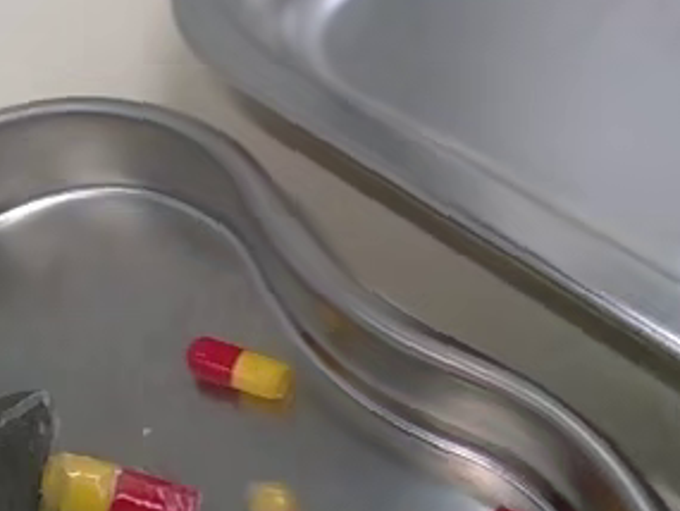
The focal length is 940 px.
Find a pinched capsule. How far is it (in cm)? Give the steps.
Pixel: (225, 366)
Endpoints: (188, 355), (289, 384)
Span in pixels = √((289 - 188)² + (384 - 355)²) = 105 px
True span ≈ 1.9 cm
Distance from the camera = focal length × true span / span in pixels = 940 × 1.9 / 105 = 17.0 cm
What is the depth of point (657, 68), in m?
0.192
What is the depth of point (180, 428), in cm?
16.7
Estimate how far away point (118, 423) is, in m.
0.170
